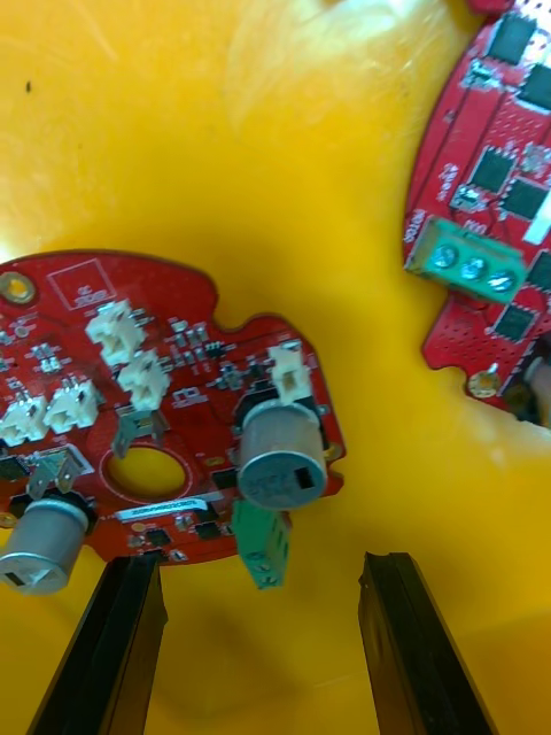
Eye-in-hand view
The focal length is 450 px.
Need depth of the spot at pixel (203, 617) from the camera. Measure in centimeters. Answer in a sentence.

The camera is 13.8cm from the spot at pixel (203, 617).

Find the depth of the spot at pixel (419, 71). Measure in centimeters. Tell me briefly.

Maybe 7.5cm.

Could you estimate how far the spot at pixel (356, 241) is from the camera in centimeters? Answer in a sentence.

I'd estimate 8.7cm.

